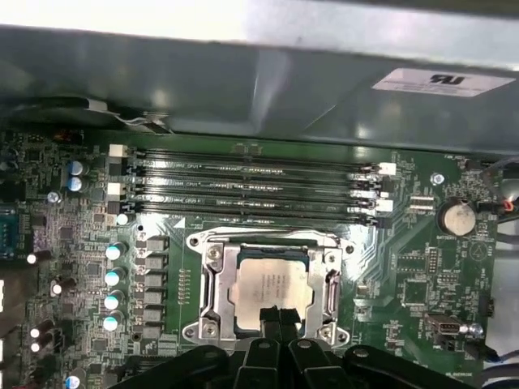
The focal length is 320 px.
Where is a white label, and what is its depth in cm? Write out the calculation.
Location: (402, 80)
Edge pixels: (384, 78), (496, 87)
Size in the image = √((496 − 384)² + (87 − 78)²) = 112 px
Real size ≈ 3.1 cm
Depth = focal length × real size / size in the image = 320 × 3.1 / 112 = 8.9 cm
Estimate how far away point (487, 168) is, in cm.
20.2
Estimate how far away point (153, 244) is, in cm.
18.7
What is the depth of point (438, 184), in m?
0.202
